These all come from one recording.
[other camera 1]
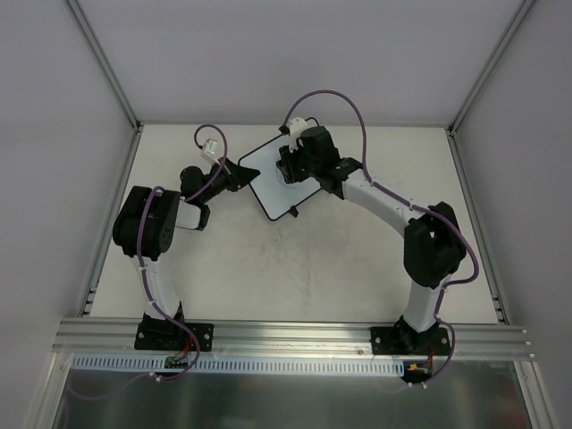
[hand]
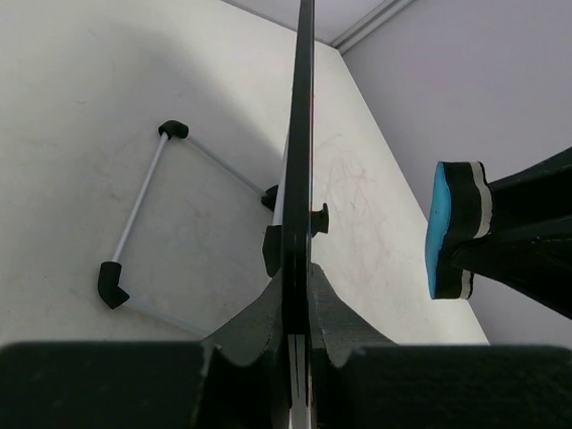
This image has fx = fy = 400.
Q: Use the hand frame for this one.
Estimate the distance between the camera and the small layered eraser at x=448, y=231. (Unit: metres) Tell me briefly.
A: Somewhere near 0.177 m.
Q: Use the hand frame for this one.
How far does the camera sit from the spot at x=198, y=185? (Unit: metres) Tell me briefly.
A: Somewhere near 0.302 m.
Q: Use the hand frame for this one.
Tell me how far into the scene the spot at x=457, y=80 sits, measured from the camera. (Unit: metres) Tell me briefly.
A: Roughly 0.740 m from the viewpoint.
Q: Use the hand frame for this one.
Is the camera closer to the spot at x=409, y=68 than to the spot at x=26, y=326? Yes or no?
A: No.
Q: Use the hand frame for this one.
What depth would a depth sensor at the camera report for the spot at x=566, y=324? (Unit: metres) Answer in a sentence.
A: Its depth is about 0.708 m.
